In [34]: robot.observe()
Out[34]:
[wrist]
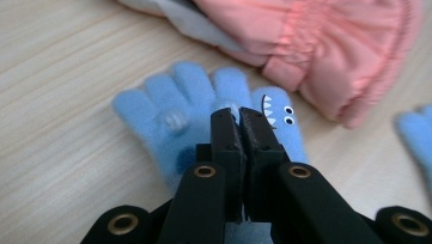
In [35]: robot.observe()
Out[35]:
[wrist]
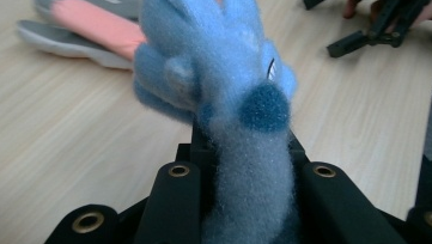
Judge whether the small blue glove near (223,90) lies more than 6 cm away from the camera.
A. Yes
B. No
A. Yes
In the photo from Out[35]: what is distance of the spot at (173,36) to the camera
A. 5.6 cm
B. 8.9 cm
B. 8.9 cm
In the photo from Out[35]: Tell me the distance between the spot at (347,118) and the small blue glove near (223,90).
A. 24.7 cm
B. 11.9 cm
A. 24.7 cm
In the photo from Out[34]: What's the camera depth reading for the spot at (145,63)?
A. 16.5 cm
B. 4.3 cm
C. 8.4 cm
A. 16.5 cm
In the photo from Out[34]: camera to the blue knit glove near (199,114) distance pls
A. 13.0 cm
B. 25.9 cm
A. 13.0 cm
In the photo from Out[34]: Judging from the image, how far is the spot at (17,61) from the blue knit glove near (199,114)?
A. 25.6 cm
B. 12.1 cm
B. 12.1 cm
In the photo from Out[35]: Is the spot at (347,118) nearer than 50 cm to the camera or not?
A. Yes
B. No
A. Yes
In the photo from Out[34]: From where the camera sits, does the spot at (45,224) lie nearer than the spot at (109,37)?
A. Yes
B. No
A. Yes
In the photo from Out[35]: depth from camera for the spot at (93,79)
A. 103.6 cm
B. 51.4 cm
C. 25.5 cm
C. 25.5 cm
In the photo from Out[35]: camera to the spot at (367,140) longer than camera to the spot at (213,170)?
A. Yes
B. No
A. Yes
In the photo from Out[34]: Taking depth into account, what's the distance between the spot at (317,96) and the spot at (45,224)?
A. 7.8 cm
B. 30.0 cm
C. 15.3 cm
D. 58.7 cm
C. 15.3 cm
